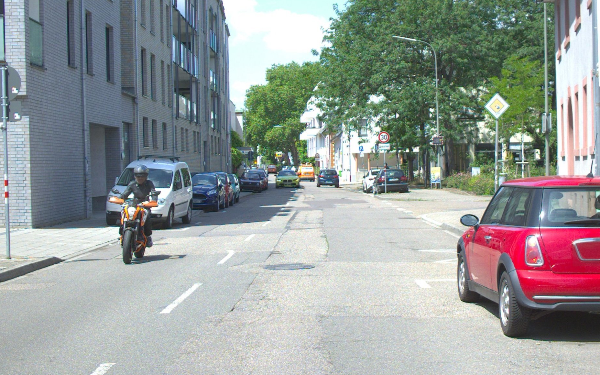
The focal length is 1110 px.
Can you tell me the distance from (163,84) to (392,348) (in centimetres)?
4126

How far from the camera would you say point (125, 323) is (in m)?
11.3

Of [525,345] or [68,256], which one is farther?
[68,256]

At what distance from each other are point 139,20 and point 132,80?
2.35 metres

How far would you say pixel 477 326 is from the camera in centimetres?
1083

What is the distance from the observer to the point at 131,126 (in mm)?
40581

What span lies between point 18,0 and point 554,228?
67.1 ft

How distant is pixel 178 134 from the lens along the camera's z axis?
53.5 m

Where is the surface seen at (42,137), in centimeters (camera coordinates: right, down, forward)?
(-645, -125, 2766)

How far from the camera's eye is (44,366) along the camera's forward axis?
9008 millimetres

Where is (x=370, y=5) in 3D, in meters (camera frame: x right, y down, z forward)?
(4.39, -11.29, 68.99)

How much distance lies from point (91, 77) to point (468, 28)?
42206mm

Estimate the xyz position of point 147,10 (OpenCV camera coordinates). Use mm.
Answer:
(-6191, -7182, 45142)

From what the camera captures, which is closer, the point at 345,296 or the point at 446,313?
the point at 446,313

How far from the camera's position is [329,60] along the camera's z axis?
254 ft

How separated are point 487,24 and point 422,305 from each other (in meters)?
56.8

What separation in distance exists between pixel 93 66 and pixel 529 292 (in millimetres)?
26088

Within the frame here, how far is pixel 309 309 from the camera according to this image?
12.0 m

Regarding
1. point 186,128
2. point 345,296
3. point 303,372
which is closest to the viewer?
point 303,372

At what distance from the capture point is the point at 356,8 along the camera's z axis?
6888 centimetres

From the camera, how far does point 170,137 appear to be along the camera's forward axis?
167 ft

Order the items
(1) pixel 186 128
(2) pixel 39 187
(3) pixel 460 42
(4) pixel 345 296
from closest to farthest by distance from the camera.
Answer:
(4) pixel 345 296, (2) pixel 39 187, (1) pixel 186 128, (3) pixel 460 42

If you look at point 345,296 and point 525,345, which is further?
point 345,296
